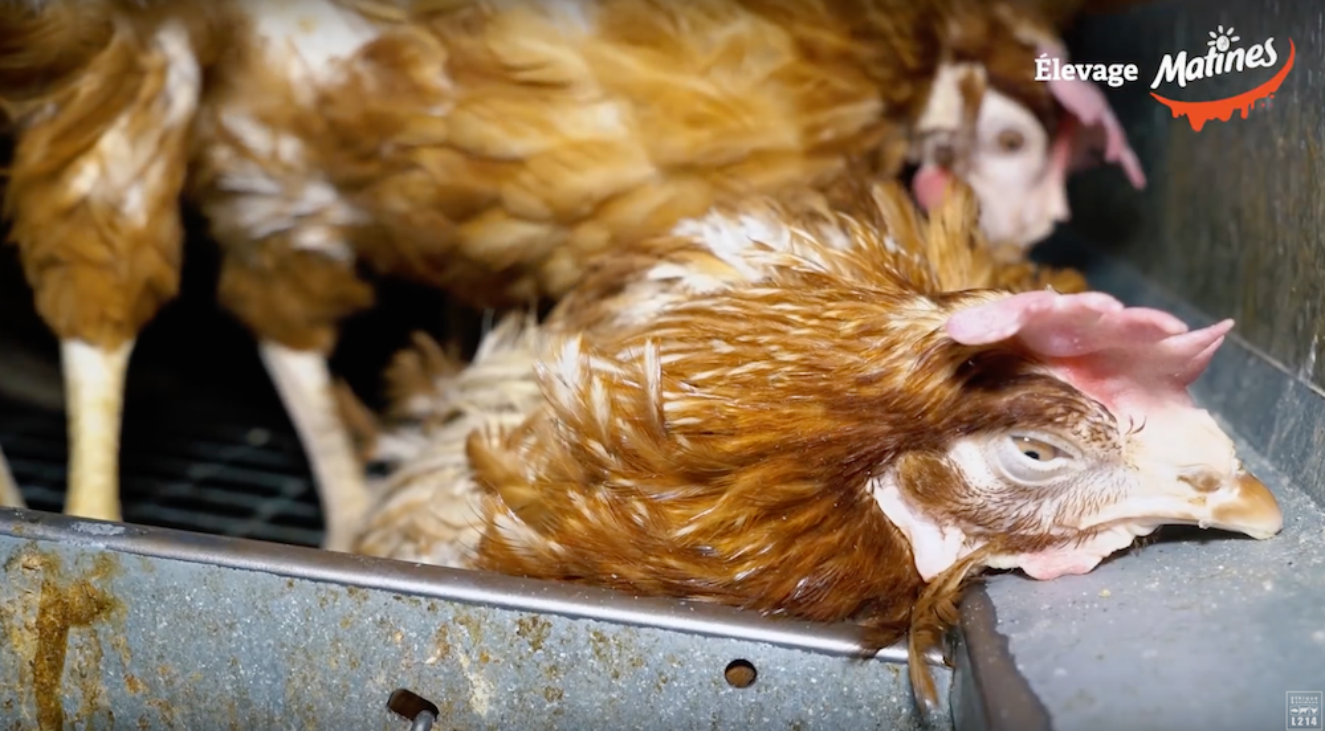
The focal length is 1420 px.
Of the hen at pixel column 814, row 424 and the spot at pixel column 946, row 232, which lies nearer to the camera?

The hen at pixel column 814, row 424, I think.

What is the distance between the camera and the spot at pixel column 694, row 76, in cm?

Roughly 36.0 cm.

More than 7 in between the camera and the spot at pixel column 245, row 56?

Yep

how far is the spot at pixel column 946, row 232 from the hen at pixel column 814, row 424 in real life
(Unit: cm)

It comes to 8.1 cm.

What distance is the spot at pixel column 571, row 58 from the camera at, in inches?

That's 14.0 in.

